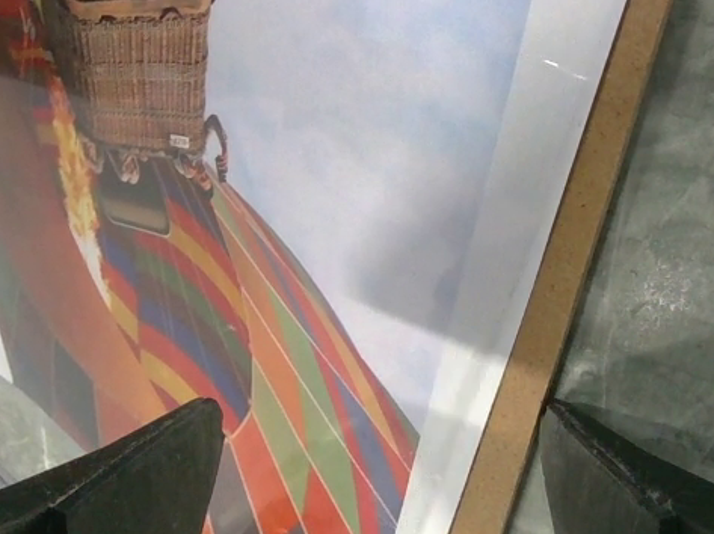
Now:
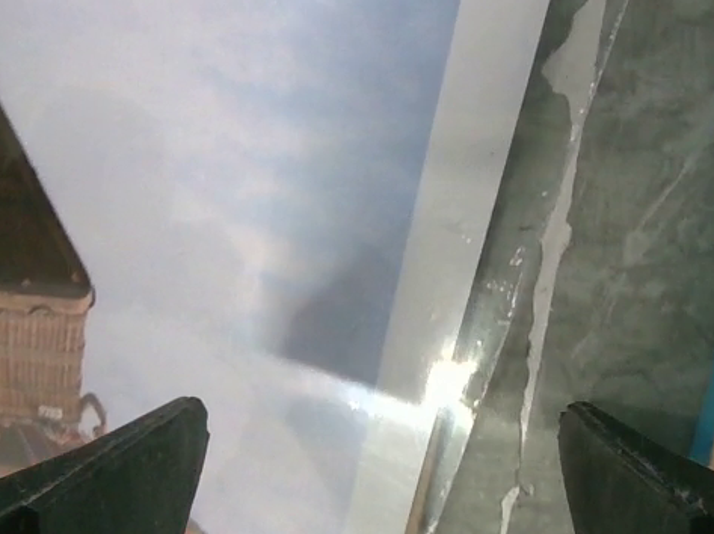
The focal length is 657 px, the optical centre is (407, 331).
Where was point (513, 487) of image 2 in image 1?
out of view
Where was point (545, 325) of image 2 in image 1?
out of view
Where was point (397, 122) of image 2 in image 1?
out of view
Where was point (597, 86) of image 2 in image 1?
out of view
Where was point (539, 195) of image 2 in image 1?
out of view
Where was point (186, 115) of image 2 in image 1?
out of view
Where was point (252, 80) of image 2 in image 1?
out of view
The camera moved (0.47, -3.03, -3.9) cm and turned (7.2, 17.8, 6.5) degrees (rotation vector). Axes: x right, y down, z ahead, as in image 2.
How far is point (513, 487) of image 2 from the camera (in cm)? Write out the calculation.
Match in image 1: out of view, so can't triangulate
Depth by eye ≈ 16.6 cm
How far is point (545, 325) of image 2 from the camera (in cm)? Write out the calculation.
Match in image 1: out of view, so can't triangulate
Depth by eye ≈ 15.0 cm
